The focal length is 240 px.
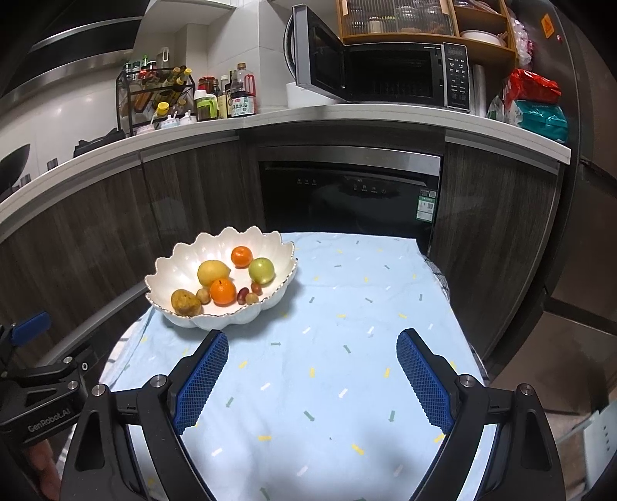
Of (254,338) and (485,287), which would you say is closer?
(254,338)

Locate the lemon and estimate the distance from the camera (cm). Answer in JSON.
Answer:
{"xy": [213, 272], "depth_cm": 39.9}

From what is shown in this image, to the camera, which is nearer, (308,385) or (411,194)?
(308,385)

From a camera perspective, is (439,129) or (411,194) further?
(411,194)

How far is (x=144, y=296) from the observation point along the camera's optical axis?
56.2 cm

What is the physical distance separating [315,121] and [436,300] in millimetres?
550

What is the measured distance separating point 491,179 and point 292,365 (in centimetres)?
56.8

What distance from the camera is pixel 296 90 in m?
0.765

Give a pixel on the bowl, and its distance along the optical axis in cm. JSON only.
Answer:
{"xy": [169, 265], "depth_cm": 42.2}

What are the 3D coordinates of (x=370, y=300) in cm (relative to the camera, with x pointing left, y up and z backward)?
(-9.9, -6.0, -39.3)

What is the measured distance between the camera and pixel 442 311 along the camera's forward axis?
343 millimetres

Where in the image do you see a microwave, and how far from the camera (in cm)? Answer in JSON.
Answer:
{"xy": [385, 73], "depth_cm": 57.3}

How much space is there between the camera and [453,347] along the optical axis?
0.281 m

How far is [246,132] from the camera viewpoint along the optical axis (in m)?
0.708

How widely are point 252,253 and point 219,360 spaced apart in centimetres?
42.0

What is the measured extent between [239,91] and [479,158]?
0.819 m

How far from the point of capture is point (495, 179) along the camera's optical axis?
40.5 cm

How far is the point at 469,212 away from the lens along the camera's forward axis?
48.2 cm

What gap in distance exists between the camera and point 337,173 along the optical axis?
2.072ft

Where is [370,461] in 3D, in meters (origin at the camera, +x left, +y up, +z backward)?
(-0.060, -0.198, -0.175)
